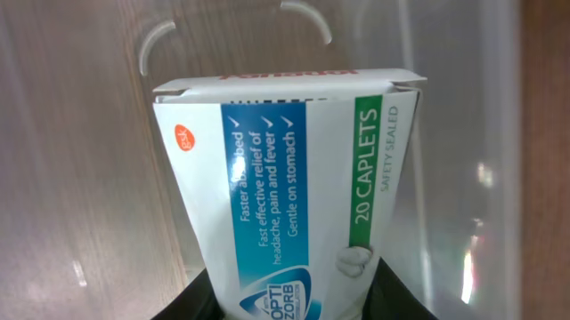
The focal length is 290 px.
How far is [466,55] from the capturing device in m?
0.16

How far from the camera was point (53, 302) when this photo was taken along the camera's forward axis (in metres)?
0.18

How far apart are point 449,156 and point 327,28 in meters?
0.10

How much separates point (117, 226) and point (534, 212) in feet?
0.82

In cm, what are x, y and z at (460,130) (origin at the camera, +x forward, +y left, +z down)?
(16.3, -10.1, -1.6)

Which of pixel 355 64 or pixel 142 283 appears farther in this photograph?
pixel 142 283

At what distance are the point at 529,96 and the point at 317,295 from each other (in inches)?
6.91

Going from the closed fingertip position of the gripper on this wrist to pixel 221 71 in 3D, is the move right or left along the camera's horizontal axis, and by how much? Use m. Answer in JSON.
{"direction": "left", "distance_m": 0.033}

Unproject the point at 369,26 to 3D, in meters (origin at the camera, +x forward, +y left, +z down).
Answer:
(0.152, -0.046, -0.071)

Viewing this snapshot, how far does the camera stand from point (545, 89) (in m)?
0.16

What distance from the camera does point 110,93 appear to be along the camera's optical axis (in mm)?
156

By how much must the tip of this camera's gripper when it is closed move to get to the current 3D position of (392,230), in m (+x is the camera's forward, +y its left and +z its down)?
(0.078, -0.066, 0.008)

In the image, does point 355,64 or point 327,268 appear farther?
point 355,64

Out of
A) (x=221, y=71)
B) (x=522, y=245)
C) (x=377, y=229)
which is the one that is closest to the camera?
(x=377, y=229)

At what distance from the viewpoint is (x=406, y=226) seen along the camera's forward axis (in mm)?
173

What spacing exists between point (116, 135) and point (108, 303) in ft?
0.35

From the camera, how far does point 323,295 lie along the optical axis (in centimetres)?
6.3

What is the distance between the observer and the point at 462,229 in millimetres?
174

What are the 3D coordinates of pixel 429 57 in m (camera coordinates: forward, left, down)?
(0.156, -0.080, -0.055)

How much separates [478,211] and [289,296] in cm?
16.0

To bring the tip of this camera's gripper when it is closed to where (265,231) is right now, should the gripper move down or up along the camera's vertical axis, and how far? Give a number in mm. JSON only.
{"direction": "up", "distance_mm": 20}

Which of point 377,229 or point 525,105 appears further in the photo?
point 525,105

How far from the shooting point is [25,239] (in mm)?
171

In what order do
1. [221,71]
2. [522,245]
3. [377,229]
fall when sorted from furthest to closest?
1. [522,245]
2. [221,71]
3. [377,229]

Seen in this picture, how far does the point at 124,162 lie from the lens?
163mm

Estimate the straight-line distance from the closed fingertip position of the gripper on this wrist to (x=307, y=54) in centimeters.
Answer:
10.9

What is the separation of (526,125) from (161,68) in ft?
0.68
